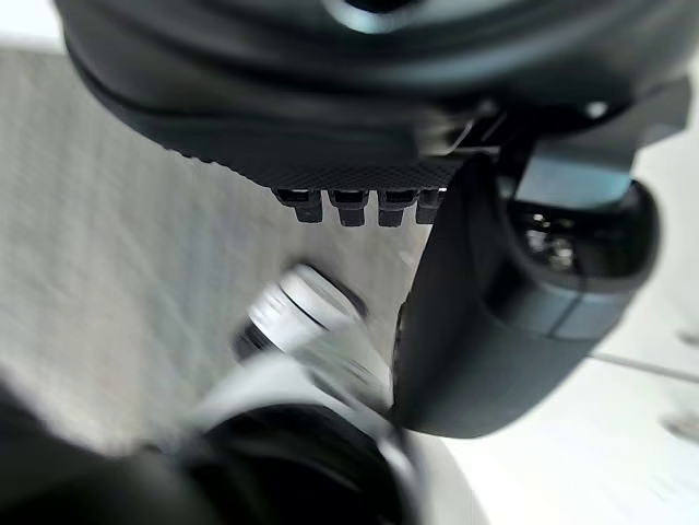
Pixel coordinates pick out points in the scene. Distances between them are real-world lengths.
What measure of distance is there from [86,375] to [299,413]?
619 mm

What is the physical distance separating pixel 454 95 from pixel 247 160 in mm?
41

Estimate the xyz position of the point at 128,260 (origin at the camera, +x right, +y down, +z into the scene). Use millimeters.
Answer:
(-399, -31, 552)

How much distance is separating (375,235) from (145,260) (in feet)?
1.335

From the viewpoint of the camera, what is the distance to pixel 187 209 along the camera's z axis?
1.862 feet

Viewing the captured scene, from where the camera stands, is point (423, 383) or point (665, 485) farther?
point (665, 485)

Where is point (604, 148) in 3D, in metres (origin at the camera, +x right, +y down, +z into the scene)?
(0.035, -0.019, 0.047)

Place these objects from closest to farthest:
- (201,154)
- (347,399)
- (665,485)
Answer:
(201,154)
(347,399)
(665,485)

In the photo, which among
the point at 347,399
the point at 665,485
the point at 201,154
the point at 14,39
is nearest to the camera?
the point at 201,154

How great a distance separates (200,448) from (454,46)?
118 mm

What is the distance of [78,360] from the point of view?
54.3 centimetres

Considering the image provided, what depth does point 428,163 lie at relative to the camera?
6.2 centimetres

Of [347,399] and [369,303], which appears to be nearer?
[347,399]

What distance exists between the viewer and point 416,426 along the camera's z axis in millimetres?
91

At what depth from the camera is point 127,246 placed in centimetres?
55.0

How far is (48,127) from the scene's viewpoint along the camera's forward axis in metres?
0.519

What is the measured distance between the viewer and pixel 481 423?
0.077 metres

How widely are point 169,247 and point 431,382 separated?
60.9cm

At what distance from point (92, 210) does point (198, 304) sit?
8.85 inches

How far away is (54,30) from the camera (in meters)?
0.497

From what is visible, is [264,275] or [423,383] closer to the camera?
[423,383]

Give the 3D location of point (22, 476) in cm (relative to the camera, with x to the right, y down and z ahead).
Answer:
(-6.7, 3.8, 6.1)

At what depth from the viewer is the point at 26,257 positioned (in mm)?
520
